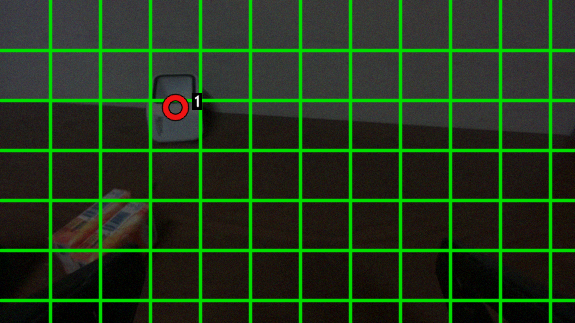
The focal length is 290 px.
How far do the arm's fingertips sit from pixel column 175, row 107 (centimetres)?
Distance is 43.9 cm.
